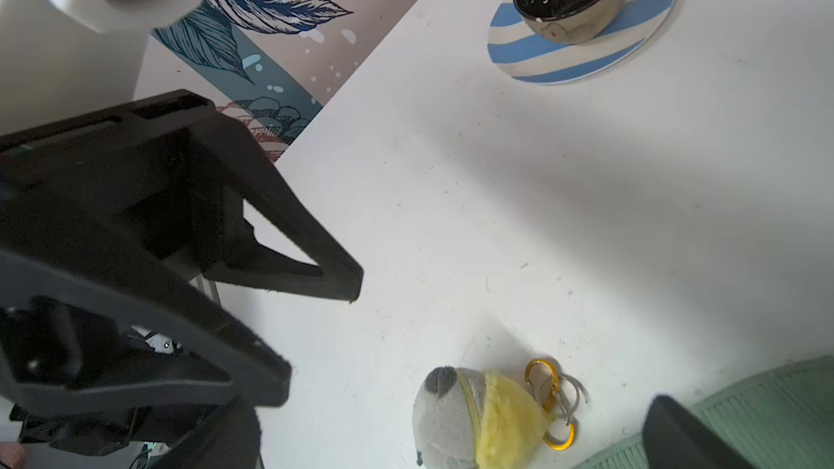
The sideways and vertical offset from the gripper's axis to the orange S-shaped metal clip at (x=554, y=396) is 70 mm to the right and 146 mm down.
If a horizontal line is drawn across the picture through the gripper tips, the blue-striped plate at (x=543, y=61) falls above it.
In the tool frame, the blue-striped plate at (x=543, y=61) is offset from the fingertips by 96 mm to the right, 19 mm up and 367 mm forward.
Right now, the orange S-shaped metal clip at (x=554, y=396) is 201 mm from the gripper tips.
